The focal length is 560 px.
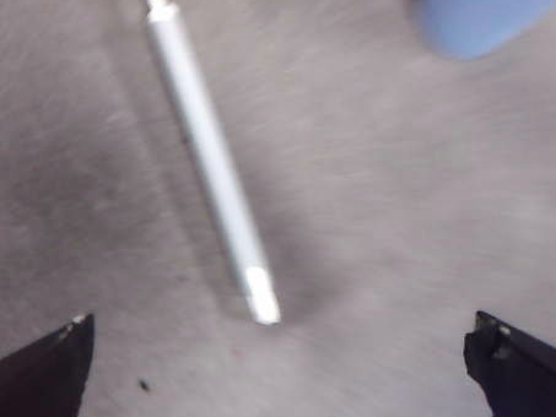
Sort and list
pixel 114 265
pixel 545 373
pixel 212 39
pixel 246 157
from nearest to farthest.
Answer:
pixel 545 373, pixel 114 265, pixel 246 157, pixel 212 39

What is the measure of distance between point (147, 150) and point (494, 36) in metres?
0.204

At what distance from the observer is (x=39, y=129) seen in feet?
0.878

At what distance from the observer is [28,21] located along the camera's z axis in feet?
0.938

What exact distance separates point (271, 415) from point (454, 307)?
10.8cm

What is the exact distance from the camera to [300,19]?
324 mm

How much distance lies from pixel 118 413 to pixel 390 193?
0.171 m

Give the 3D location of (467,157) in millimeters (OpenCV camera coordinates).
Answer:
(107, -29, 317)

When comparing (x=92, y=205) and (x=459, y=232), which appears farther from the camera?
(x=459, y=232)

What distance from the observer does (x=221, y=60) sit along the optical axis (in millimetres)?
303

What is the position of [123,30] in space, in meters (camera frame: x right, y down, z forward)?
(-0.081, -0.094, 0.296)

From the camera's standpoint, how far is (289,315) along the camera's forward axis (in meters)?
0.263

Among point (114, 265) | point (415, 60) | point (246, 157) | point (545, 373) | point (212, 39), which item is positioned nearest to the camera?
point (545, 373)

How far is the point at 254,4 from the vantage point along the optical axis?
32.1 cm

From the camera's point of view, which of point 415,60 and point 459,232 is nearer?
point 459,232

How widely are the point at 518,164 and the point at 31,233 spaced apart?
26.2cm

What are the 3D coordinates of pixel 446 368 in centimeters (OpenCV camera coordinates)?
(8.2, 7.9, 27.1)

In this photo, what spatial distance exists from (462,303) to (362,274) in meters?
0.055

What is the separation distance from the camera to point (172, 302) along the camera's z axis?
0.253 meters

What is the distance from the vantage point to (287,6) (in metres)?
0.326

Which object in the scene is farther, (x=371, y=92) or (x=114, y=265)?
(x=371, y=92)

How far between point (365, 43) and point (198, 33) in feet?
0.319

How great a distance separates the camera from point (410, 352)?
0.886ft
